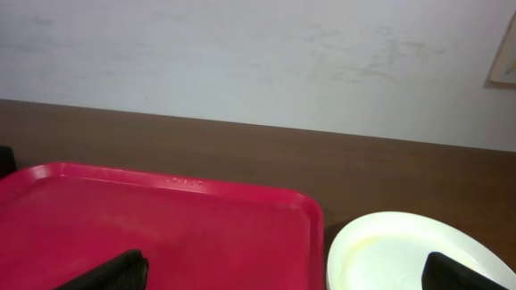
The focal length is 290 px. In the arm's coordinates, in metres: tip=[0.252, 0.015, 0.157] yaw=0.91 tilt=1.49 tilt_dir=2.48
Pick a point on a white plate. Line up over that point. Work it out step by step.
White plate: pixel (384, 244)
Spot straight below the gripper: below the picture
Gap right in the picture: about 0.124 m
Gap up in the picture: about 0.174 m
Picture right, in the arm's axes = (cos(yaw), sin(yaw)) = (cos(0.91), sin(0.91)) = (0.614, 0.790)
Picture up, in the arm's axes = (-sin(yaw), cos(yaw)) = (-0.790, 0.614)
Move = gap right * picture right + gap up * picture up = 0.124 * (0.614, 0.790) + 0.174 * (-0.790, 0.614) = (-0.061, 0.205) m
New position = tip + move = (0.252, 0.015) + (-0.061, 0.205) = (0.191, 0.220) m
Length of the move = sqrt((-0.061)^2 + 0.205^2) = 0.214 m
Lined up already (within 0.02 m)? 0.214 >= 0.02, so no
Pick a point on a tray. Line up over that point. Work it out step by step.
Tray: pixel (227, 236)
Spot straight below the gripper: below the picture
Gap right in the picture: about -0.054 m
Gap up in the picture: about 0.182 m
Picture right, in the arm's axes = (cos(yaw), sin(yaw)) = (cos(0.91), sin(0.91)) = (0.614, 0.790)
Picture up, in the arm's axes = (-sin(yaw), cos(yaw)) = (-0.790, 0.614)
Move = gap right * picture right + gap up * picture up = -0.054 * (0.614, 0.790) + 0.182 * (-0.790, 0.614) = (-0.177, 0.069) m
New position = tip + move = (0.252, 0.015) + (-0.177, 0.069) = (0.075, 0.084) m
Length of the move = sqrt((-0.177)^2 + 0.069^2) = 0.190 m
Lined up already (within 0.02 m)? 0.190 >= 0.02, so no
